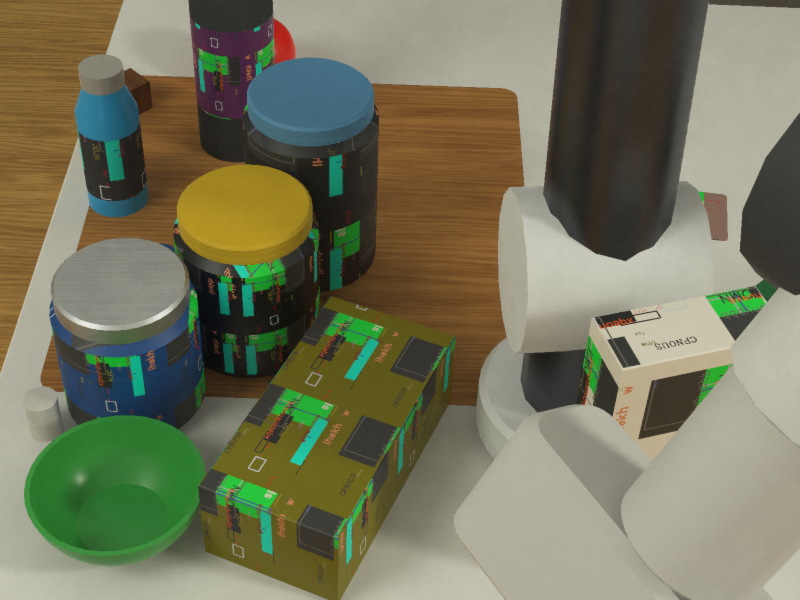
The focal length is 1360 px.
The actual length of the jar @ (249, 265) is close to 13.4 cm.
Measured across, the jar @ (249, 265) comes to 8.1 cm.
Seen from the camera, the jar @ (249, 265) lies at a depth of 80.9 cm.
